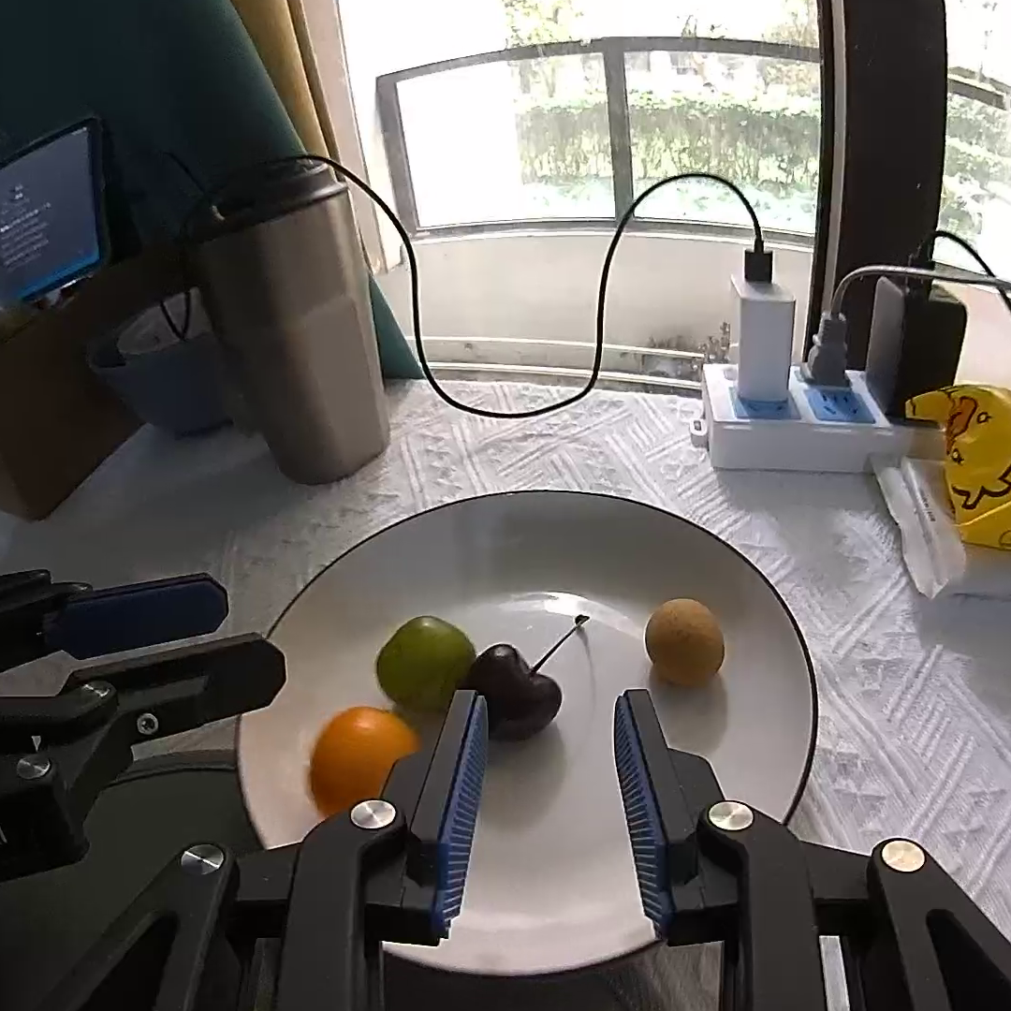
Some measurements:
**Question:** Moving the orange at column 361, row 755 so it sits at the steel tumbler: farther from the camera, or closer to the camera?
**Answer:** farther

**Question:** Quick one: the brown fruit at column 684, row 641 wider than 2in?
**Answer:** no

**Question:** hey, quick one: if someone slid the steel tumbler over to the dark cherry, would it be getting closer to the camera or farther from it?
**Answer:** closer

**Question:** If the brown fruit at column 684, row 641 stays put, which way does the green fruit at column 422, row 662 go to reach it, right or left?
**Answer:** right

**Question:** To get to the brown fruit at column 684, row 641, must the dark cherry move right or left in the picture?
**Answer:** right

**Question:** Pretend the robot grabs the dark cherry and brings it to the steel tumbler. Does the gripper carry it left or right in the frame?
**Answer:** left

